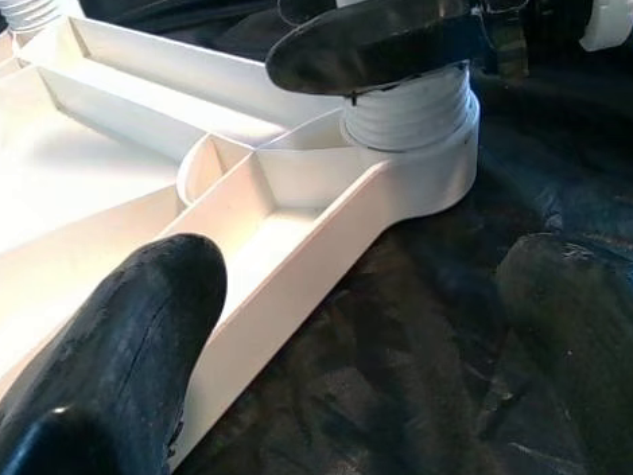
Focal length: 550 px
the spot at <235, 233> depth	22.2 centimetres
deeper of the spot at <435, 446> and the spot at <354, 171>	the spot at <354, 171>
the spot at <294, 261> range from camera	19.6 centimetres
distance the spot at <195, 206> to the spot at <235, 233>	2.2 centimetres
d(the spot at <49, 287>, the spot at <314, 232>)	11.1 centimetres
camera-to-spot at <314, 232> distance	19.7 centimetres
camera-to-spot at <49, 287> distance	22.0 centimetres
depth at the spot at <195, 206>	20.7 centimetres
